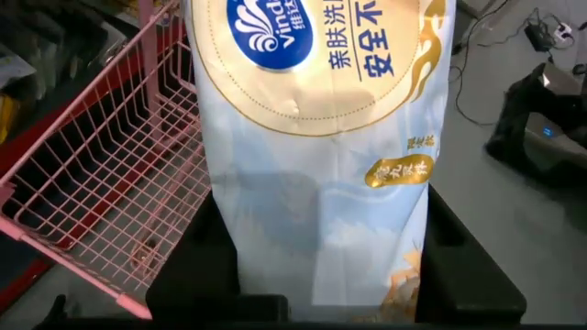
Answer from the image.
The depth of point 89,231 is 102.6 cm.
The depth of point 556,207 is 150.7 cm.
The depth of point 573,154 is 133.5 cm.
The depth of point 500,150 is 149.6 cm.
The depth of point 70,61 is 69.6 cm.
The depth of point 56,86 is 68.5 cm.
